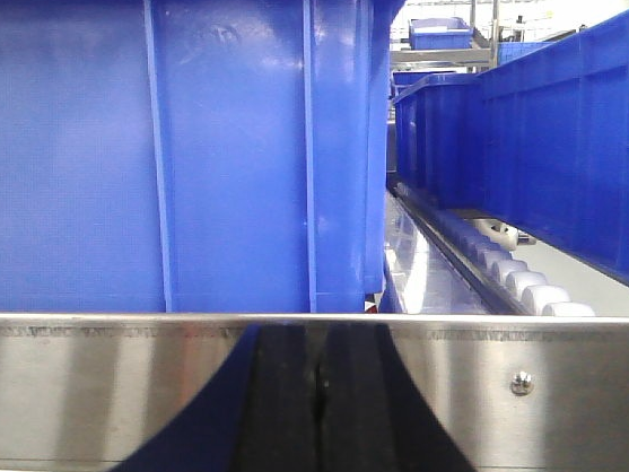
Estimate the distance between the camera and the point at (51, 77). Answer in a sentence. From the lens, the point at (51, 77) is about 232 mm away.
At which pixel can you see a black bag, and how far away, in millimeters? No black bag in view, so I can't say.
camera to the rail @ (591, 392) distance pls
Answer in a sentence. The rail @ (591, 392) has a depth from the camera of 241 mm.
